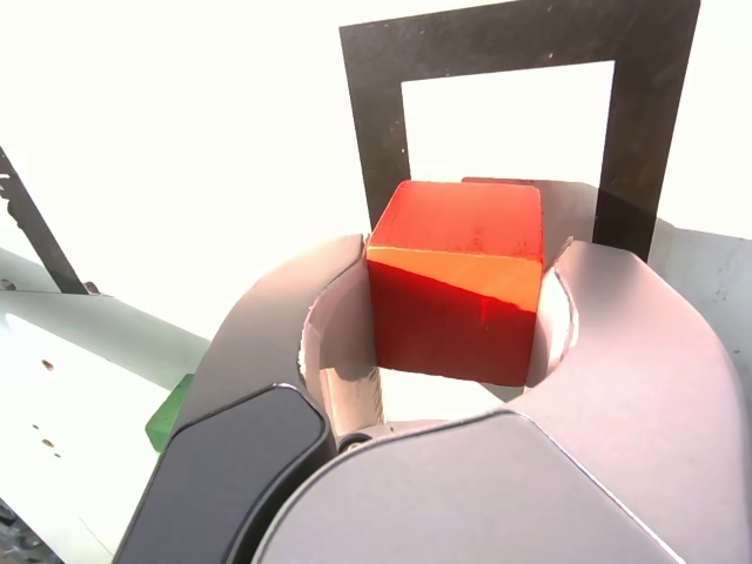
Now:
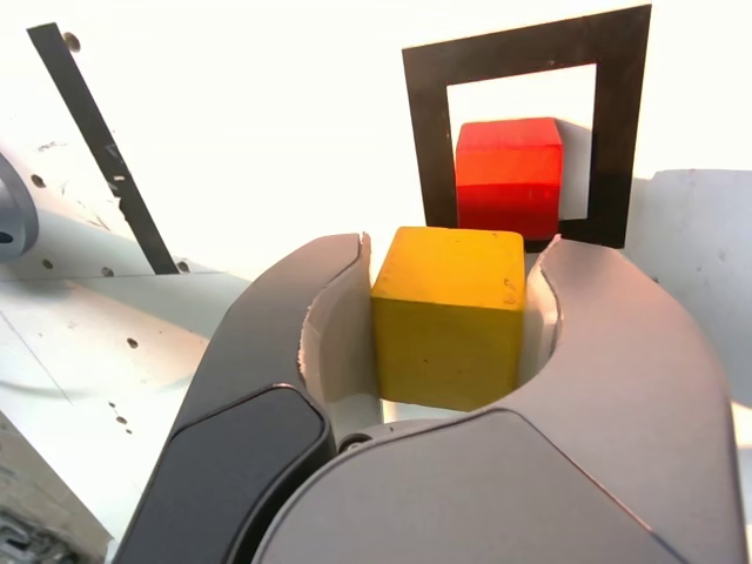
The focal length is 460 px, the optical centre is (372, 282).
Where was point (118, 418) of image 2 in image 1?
[44, 441]
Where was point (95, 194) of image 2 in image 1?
out of view
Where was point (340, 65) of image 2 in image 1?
[257, 46]
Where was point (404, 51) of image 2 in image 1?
[343, 30]
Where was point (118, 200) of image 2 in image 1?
[6, 202]
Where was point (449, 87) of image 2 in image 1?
[404, 84]
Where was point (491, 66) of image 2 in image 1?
[463, 57]
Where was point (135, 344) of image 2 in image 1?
[51, 367]
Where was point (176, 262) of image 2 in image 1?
[83, 281]
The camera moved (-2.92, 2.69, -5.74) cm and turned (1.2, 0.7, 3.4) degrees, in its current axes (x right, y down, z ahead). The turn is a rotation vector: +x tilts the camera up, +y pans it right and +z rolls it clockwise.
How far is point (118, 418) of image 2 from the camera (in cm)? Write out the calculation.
Same point in image 1: (44, 441)
Lens distortion: small
Without the rotation = (44, 441) rotated by (-1.2, -0.7, -3.4) degrees = (43, 473)
Disparity in x = 43 - 118 = -75 px
Pixels from centre = 43 - 372 = -329 px
Depth = (focal length * move right - pixels from centre * move ahead) / disparity = (460 * (-2.92) - (-329) * (-5.74)) / (-75) = (-1343.2 - 1888.46) / (-75) = -3231.66 / (-75) = 43.1 cm
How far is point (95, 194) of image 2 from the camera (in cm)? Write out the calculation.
Same point in image 1: out of view, so can't triangulate
Depth ≈ 28.3 cm
